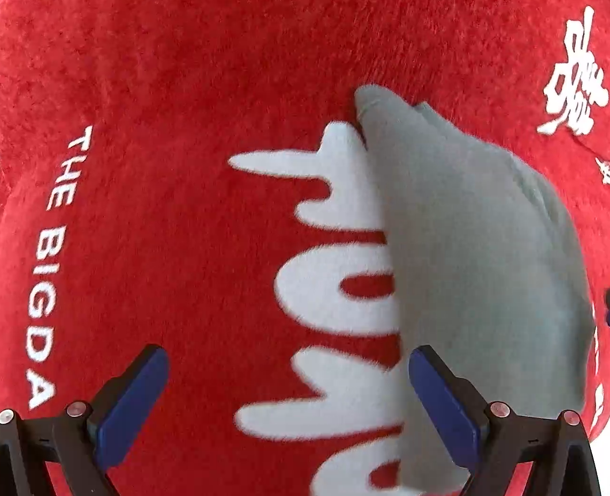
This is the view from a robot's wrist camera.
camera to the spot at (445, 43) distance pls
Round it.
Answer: 7 inches
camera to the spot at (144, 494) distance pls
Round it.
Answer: 5 inches
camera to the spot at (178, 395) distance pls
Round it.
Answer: 6 inches
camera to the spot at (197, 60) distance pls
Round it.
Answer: 7 inches
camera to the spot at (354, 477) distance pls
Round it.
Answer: 6 inches
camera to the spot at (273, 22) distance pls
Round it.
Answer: 7 inches
